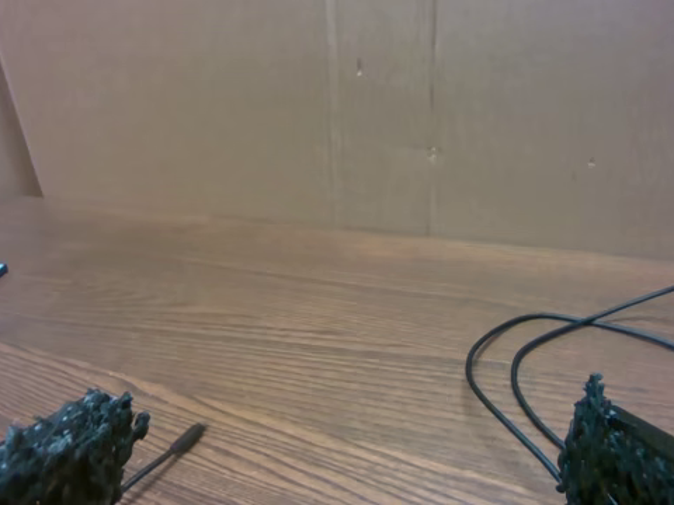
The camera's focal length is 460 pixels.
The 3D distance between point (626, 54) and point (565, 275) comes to 250mm.
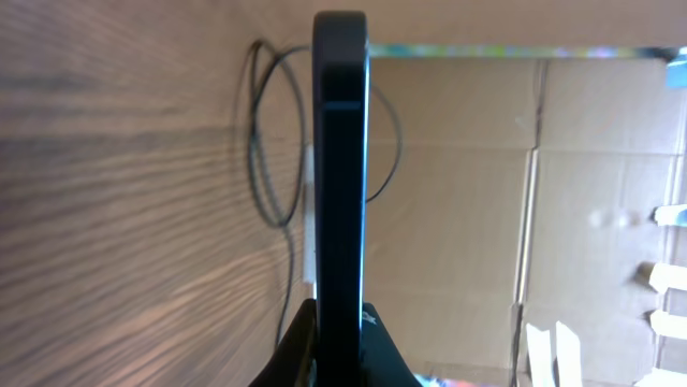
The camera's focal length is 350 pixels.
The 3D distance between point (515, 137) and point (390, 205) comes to 343mm.
